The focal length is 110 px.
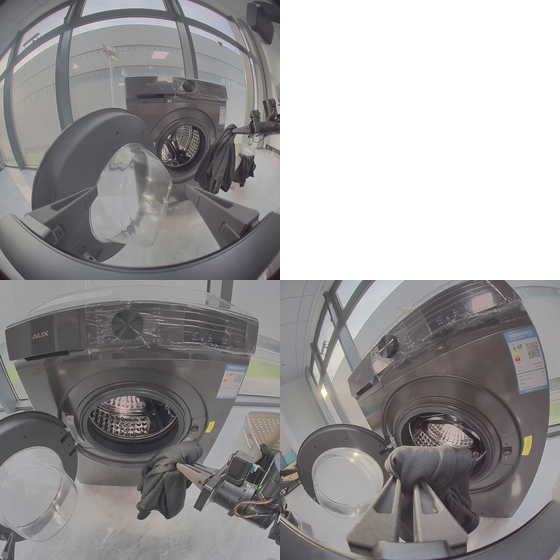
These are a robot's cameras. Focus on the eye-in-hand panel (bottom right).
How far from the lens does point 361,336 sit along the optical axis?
38.77 inches

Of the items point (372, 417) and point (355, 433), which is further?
point (372, 417)

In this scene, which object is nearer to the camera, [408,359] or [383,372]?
[408,359]

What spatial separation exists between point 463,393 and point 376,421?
34.2 centimetres

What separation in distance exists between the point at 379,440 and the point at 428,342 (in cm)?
35.9

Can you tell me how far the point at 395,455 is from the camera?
0.240 ft

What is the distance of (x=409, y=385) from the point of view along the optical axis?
26.2cm

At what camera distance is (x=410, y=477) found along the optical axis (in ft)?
0.232

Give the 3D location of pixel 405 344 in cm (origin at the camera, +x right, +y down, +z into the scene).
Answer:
(-2.9, -16.8, 20.3)

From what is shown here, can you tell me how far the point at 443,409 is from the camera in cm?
25.3

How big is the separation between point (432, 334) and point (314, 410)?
4.127 metres

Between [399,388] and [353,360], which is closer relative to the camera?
[399,388]

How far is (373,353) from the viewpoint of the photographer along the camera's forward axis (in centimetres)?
26.0

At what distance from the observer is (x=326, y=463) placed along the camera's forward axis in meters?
0.286

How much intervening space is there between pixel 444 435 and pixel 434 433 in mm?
64

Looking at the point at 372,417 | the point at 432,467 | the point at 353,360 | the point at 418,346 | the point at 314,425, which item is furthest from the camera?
the point at 314,425

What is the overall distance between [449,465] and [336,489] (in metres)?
0.467

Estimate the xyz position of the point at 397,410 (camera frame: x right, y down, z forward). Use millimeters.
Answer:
(-70, -29, 333)

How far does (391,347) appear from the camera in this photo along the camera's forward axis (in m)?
0.208

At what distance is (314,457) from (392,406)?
358 mm

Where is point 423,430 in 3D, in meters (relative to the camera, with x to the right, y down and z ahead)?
(0.020, 0.071, 0.725)

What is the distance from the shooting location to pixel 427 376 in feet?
0.739

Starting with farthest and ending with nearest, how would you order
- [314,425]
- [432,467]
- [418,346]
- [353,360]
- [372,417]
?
[314,425]
[353,360]
[372,417]
[418,346]
[432,467]
